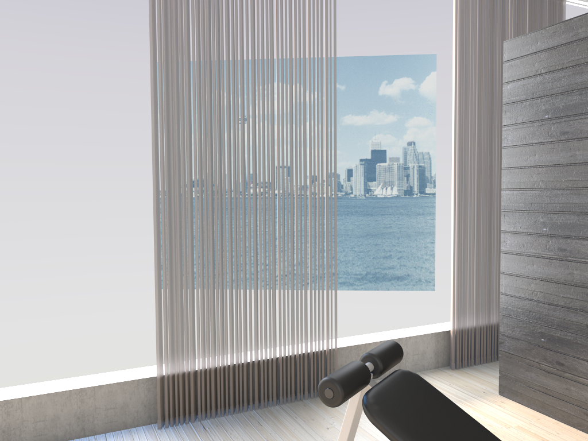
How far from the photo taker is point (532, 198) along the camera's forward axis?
2.88 metres

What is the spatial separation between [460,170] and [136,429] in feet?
8.57

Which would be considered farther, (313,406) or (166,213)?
(313,406)

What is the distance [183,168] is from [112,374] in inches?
47.2

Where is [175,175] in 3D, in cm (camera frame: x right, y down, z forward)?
(-63, -24, 269)

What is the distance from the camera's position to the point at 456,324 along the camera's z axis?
3.60 meters

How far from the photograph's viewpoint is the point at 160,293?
2709 millimetres

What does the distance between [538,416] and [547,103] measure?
173 cm

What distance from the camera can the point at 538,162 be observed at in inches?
112

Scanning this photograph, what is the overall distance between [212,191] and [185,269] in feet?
1.47

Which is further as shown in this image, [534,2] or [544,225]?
[534,2]

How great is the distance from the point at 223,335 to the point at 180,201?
790mm

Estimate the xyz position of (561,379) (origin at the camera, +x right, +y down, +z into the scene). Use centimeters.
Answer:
(144, 86, 274)

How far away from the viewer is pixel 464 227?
357 cm

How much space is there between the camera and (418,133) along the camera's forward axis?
104 ft

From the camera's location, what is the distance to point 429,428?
1.39 m

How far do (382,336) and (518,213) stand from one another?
1217 millimetres

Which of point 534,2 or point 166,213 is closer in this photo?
point 166,213

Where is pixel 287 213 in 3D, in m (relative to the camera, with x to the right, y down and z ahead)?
(-0.04, -0.04, 2.98)

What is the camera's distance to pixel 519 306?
2982 mm

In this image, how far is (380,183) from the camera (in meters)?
32.0

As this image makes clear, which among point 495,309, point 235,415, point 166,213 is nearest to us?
point 166,213

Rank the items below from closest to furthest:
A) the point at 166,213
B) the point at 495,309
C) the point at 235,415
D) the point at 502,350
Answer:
the point at 166,213, the point at 235,415, the point at 502,350, the point at 495,309
